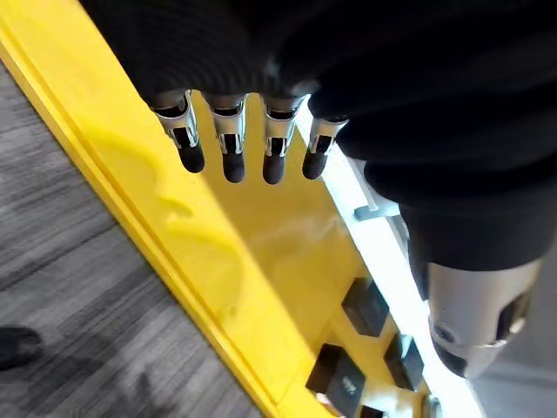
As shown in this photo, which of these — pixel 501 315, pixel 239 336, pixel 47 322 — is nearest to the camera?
pixel 501 315

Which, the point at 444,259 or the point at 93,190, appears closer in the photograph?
the point at 444,259

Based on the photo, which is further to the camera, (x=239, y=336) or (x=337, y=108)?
(x=239, y=336)

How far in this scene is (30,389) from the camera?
404 millimetres

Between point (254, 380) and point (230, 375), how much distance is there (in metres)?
0.058

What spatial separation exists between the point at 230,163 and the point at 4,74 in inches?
22.28

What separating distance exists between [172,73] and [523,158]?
8.2cm

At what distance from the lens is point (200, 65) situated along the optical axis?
0.067m

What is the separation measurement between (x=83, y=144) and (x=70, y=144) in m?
0.020

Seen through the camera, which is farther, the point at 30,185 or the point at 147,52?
the point at 30,185

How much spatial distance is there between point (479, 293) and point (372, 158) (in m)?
0.047

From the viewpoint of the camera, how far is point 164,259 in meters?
0.542

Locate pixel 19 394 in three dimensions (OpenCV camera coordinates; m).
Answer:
(-0.407, 0.271, 0.394)

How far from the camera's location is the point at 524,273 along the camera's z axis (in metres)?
0.064

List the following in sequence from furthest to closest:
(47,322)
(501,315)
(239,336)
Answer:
(239,336), (47,322), (501,315)

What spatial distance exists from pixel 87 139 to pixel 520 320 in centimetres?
61.5

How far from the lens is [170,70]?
0.228ft

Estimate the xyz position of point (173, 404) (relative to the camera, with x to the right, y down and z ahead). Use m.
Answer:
(-0.219, 0.369, 0.522)

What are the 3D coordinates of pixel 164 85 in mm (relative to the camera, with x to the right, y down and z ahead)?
(-35, -38, 77)

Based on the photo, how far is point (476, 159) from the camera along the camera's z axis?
0.166 ft

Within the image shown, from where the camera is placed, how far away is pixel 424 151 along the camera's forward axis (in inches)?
2.17

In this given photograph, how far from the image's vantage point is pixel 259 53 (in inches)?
2.43

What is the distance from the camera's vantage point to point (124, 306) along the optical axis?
1.646 feet
